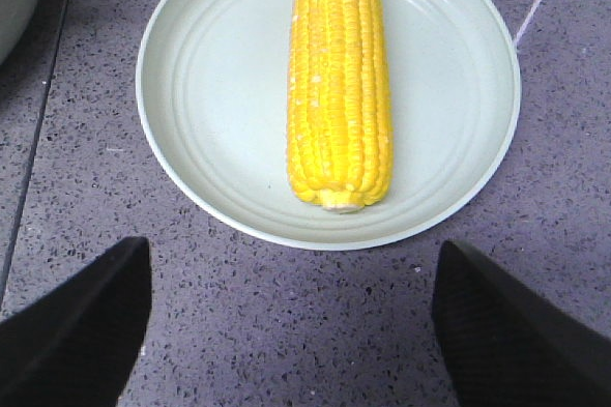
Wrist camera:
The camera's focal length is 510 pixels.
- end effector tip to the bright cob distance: 5 in
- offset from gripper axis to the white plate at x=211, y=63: 2 in left / 0 in up
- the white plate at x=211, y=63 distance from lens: 11 in
